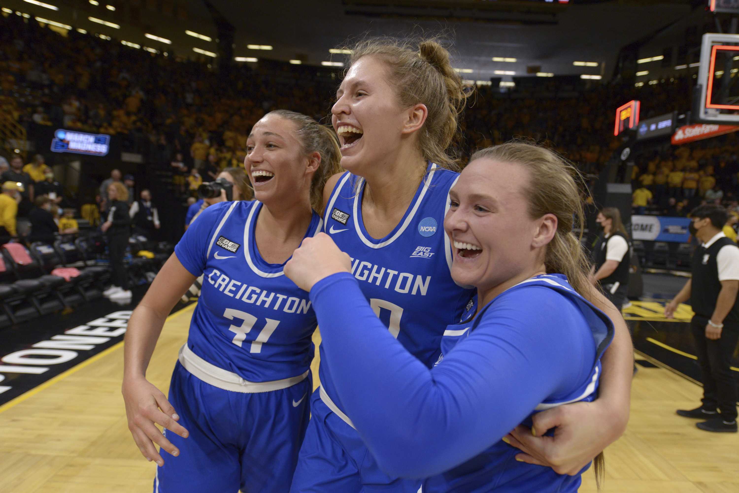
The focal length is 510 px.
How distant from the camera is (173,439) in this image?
1628 mm

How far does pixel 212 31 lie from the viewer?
765 inches

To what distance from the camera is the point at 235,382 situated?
1.65 metres

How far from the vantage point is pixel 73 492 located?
9.12 ft

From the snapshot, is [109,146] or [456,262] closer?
[456,262]

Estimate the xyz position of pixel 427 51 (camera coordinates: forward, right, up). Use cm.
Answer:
(154, 17, 59)

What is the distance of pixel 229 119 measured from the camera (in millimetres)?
17625

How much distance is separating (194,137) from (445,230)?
1547cm

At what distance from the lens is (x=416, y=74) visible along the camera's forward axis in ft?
4.83

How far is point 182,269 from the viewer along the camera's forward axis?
1.70m

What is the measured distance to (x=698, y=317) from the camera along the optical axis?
172 inches

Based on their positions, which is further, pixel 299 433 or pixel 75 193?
pixel 75 193

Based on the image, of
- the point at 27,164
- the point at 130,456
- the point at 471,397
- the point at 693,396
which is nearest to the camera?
the point at 471,397

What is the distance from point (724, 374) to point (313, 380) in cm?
336

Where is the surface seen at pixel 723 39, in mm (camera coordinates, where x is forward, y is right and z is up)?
(6480, 4512, 2633)

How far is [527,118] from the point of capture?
19828mm

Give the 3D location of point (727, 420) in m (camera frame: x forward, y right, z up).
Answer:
(4.09, 2.88, -1.40)

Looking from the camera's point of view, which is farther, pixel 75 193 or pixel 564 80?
pixel 564 80

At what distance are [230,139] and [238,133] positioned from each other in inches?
44.1

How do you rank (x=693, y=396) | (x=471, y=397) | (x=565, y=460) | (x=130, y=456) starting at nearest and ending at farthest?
(x=471, y=397) < (x=565, y=460) < (x=130, y=456) < (x=693, y=396)

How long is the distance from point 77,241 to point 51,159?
209 inches

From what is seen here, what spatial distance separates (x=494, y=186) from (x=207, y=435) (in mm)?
1256

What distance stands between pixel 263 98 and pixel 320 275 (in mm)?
19608
